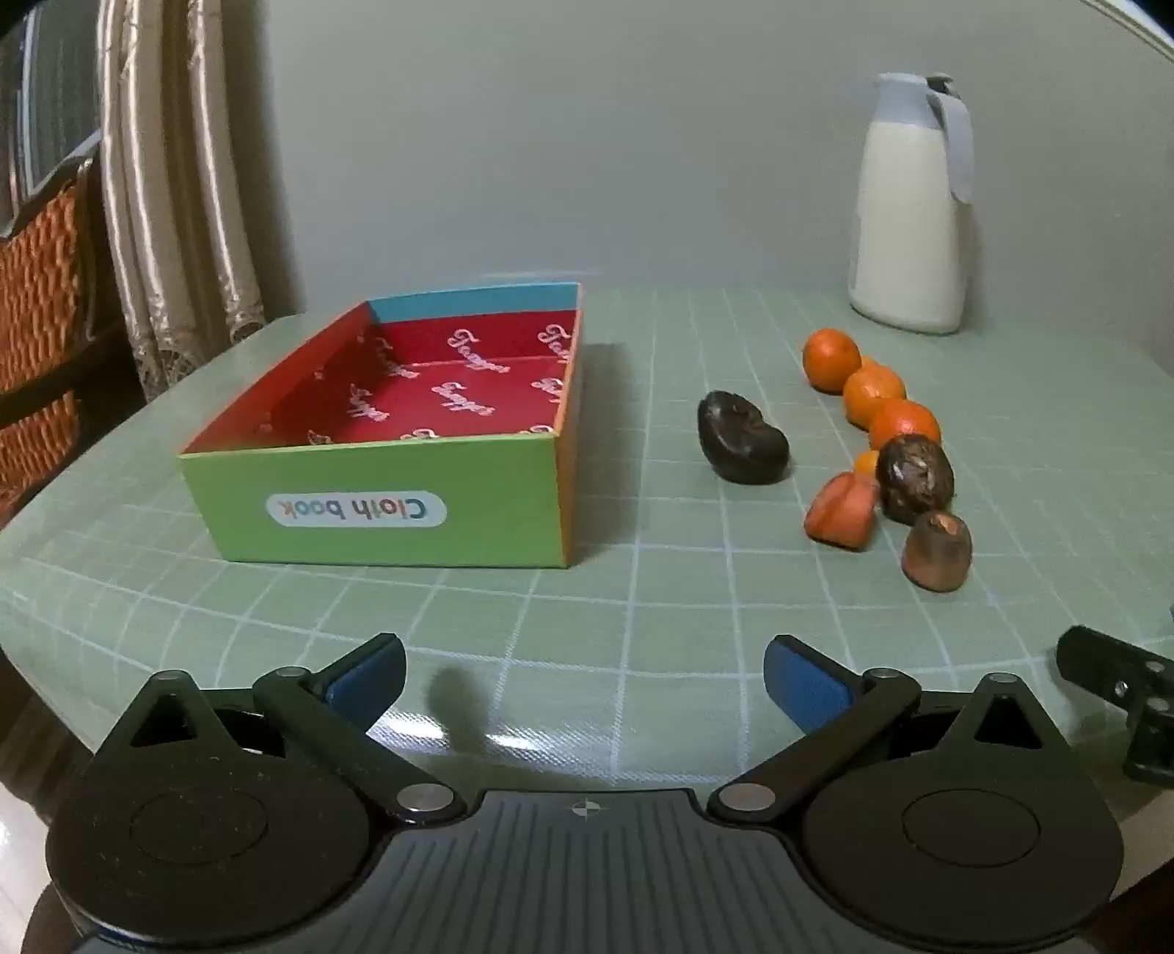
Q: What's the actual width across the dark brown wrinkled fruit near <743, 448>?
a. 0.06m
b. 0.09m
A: a
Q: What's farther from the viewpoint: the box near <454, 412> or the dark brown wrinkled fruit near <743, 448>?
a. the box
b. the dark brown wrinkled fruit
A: a
